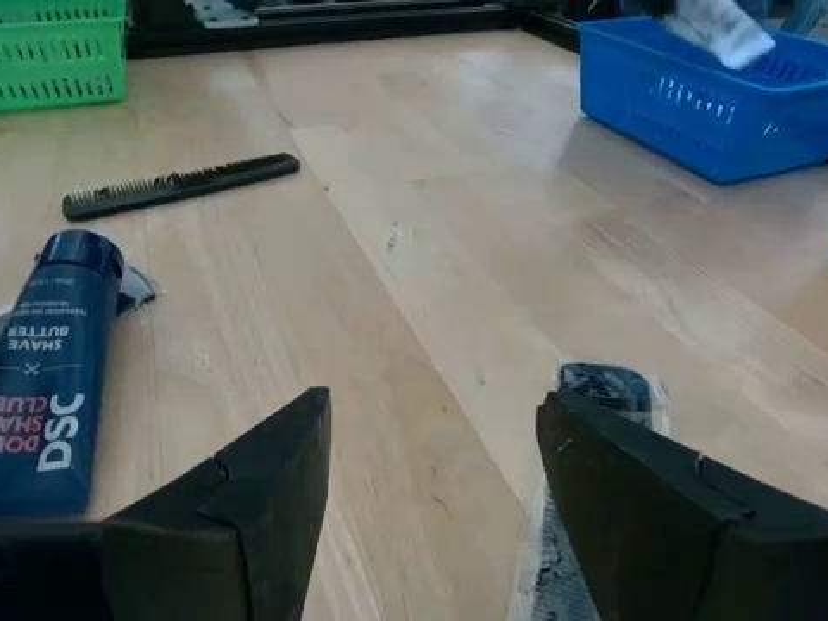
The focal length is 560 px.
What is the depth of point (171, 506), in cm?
6.1
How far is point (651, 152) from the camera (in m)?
0.35
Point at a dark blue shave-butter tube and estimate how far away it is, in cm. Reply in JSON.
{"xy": [14, 471], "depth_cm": 15.8}
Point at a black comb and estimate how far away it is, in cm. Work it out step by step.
Position in the image: (137, 195)
Endpoints: (62, 209), (299, 163)
Apparent size = √((299 - 62)² + (209 - 163)²) = 241 px
Physical size ≈ 12.5 cm
Depth = focal length × physical size / apparent size = 560 × 12.5 / 241 = 29.0 cm
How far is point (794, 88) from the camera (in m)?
0.27
